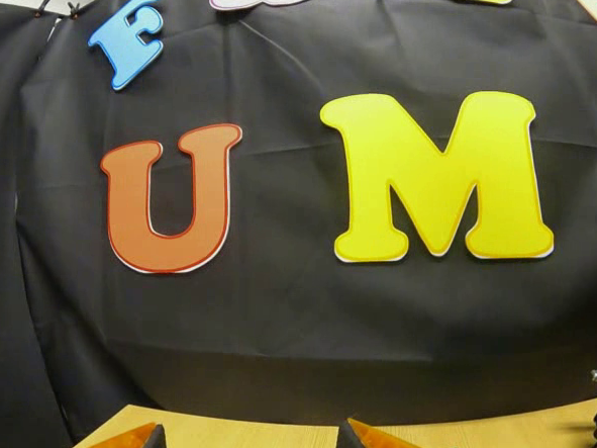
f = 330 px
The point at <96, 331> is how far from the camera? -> Estimated at 485 millimeters.
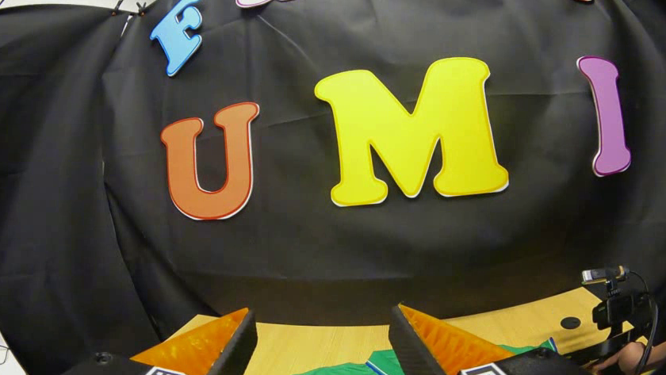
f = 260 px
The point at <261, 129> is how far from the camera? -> Estimated at 470 millimeters.
